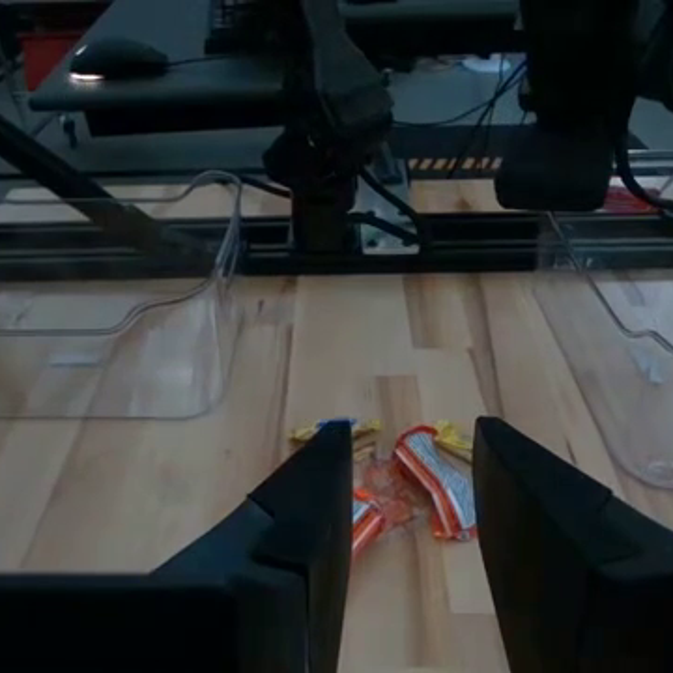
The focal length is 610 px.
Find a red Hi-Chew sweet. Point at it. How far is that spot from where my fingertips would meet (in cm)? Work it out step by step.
Where the fingertips would meet: at (397, 443), depth ≈ 10.9 cm
Red Hi-Chew sweet: at (415, 451), depth ≈ 36.3 cm
Forward = object depth − fingertip depth = 36.3 − 10.9 = 25.4 cm
Right of the fingertips ≈ 3.5 cm
Down from the fingertips ≈ 4.8 cm
Total distance = √(forward² + right² + down²) = √(25.4² + 3.5² + 4.8²) = 26.1 cm
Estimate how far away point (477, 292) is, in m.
0.517
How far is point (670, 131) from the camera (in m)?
2.882
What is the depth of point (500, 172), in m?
0.353
